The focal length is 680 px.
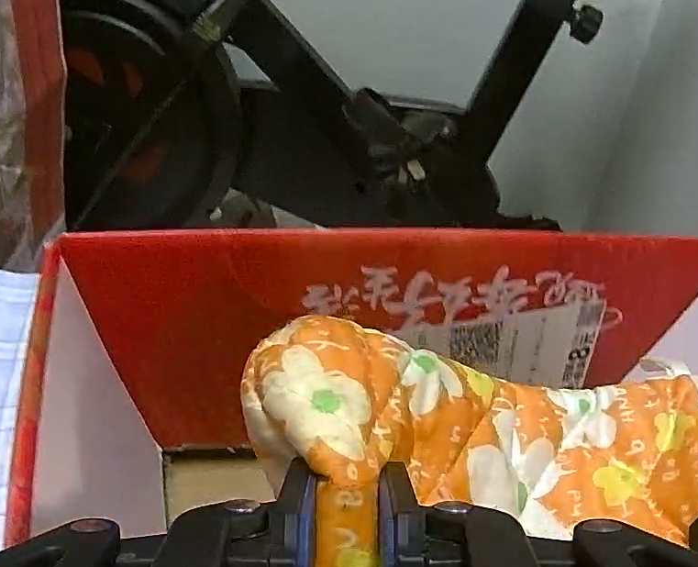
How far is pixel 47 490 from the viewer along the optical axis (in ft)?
0.525

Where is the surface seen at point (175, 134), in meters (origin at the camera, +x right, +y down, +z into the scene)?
(-0.253, -0.220, 0.970)

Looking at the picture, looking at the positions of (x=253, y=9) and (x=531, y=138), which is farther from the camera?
(x=531, y=138)

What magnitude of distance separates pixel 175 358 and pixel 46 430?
0.301 feet

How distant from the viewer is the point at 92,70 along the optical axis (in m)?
0.912

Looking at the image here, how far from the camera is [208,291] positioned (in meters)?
0.246

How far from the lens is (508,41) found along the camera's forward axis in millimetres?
850

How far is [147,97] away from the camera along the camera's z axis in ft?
3.033

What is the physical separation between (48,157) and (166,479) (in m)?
0.695

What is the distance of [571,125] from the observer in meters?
1.199

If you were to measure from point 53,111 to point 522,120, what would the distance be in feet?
2.622

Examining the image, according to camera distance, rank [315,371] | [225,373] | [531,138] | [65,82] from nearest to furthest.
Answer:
1. [315,371]
2. [225,373]
3. [65,82]
4. [531,138]

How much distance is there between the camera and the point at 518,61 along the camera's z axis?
2.825 feet

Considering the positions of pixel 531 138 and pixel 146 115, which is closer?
pixel 146 115

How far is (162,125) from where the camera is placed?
37.91 inches

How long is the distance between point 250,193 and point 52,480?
3.040 feet

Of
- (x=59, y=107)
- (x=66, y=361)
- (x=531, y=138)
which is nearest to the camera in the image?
(x=66, y=361)

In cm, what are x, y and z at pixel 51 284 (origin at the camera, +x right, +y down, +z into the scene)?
(-9.6, 0.0, 20.7)

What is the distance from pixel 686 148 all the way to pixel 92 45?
886 mm

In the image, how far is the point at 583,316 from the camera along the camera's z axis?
297 mm

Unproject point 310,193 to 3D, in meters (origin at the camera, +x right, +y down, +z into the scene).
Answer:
(-0.059, -0.138, 1.046)

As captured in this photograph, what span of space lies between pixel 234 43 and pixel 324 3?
0.882 ft

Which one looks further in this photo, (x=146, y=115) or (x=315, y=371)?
(x=146, y=115)
